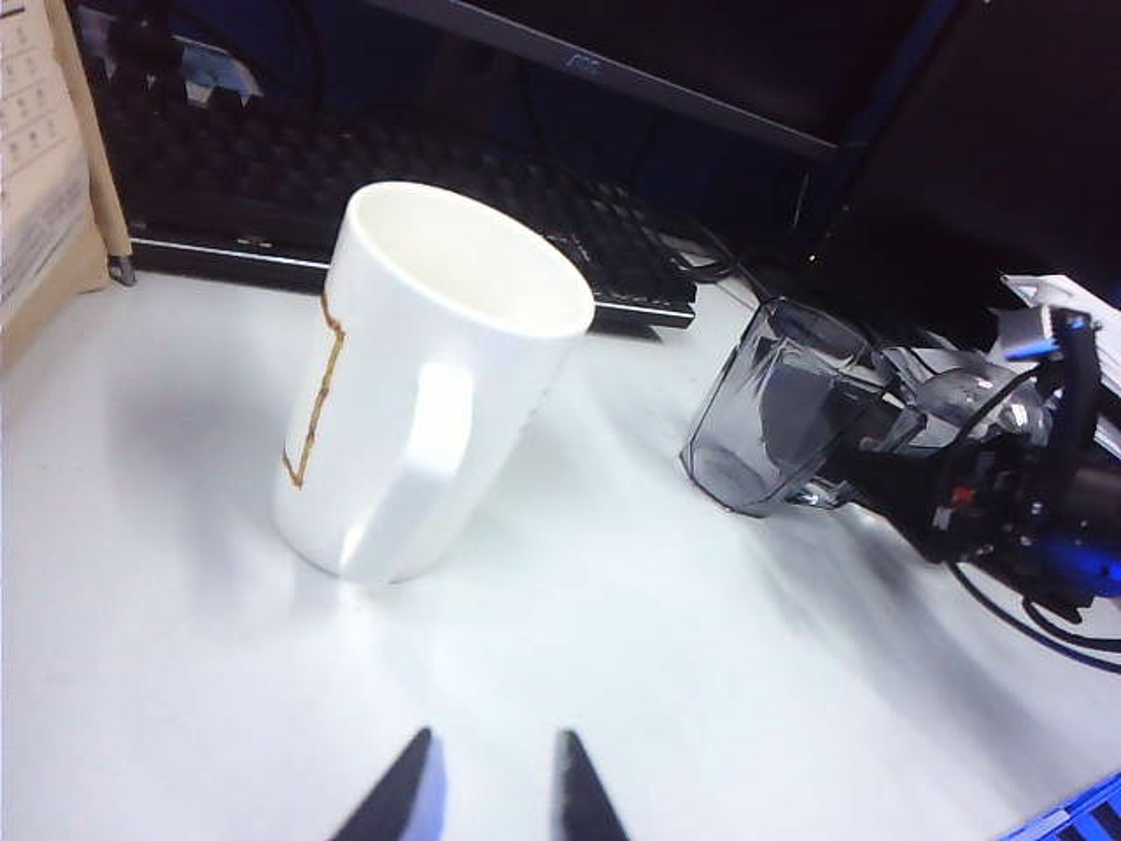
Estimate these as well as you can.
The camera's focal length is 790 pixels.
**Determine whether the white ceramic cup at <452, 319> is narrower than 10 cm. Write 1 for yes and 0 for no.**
1

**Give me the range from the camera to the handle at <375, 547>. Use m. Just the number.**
0.243

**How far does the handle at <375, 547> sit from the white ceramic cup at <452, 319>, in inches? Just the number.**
3.0

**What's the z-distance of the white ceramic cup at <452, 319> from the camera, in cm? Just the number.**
22.0

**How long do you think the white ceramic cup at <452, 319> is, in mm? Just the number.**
133

